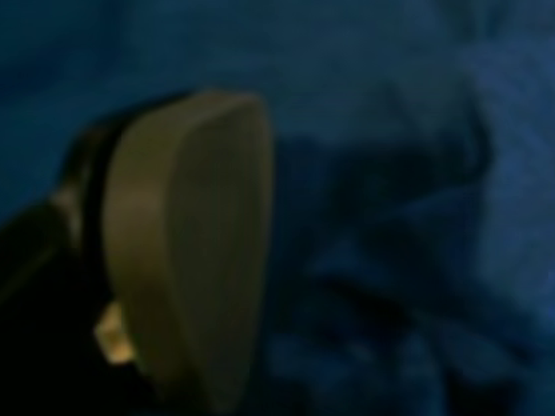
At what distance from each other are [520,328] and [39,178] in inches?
5.76

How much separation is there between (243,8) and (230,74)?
0.061ft

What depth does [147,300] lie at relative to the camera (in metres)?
0.082

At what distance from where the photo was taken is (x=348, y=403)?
206 millimetres

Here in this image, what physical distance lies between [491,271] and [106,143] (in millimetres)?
126

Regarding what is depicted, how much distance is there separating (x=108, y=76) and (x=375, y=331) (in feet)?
0.345

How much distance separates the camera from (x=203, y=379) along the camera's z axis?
88mm

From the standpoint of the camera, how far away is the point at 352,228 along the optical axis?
0.201m

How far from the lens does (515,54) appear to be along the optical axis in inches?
7.23

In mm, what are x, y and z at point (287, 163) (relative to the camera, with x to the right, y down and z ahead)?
(4, -12, 208)

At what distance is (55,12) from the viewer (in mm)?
234

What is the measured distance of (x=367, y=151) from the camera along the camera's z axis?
199 mm

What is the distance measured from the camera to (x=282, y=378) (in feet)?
0.700

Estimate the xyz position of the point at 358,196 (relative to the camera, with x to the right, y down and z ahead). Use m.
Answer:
(0.023, -0.003, 0.201)

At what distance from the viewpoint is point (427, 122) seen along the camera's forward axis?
0.193 meters

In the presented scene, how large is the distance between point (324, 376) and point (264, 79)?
8.4 cm

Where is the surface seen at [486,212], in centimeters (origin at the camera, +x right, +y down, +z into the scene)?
(5.5, 0.1, 18.7)
